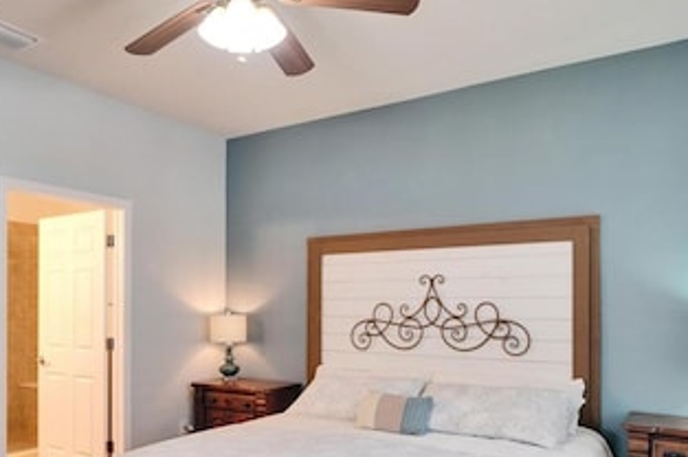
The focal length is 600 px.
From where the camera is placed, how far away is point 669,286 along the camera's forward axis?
3396 millimetres

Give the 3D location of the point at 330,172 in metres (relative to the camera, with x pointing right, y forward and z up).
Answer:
(-0.11, 4.67, 0.40)

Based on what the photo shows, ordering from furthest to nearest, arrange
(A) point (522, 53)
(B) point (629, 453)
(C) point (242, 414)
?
(C) point (242, 414)
(A) point (522, 53)
(B) point (629, 453)

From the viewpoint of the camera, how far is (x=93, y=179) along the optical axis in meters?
3.97

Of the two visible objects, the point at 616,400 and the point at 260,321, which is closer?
the point at 616,400

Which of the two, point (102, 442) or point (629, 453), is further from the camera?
point (102, 442)

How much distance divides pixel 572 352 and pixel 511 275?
591 millimetres

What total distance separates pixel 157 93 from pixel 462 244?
225 centimetres

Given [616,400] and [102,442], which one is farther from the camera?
[102,442]

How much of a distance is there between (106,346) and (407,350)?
6.96ft

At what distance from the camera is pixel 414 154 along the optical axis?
4.32 m

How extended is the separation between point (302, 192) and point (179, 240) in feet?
3.37

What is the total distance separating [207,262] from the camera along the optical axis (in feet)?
16.0

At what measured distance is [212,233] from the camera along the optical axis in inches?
196

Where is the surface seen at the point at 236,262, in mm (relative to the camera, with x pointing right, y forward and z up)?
(-916, 5021, -306)

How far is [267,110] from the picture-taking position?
4.48 m

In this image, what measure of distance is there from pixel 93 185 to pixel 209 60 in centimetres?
118

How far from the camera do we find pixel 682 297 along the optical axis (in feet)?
11.0

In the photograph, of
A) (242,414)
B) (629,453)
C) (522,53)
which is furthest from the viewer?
(242,414)

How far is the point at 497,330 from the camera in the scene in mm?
3792

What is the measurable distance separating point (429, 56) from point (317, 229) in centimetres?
160

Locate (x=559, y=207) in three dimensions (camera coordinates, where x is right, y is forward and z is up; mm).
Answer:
(1298, 3770, 103)

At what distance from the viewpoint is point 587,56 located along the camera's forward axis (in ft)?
12.0
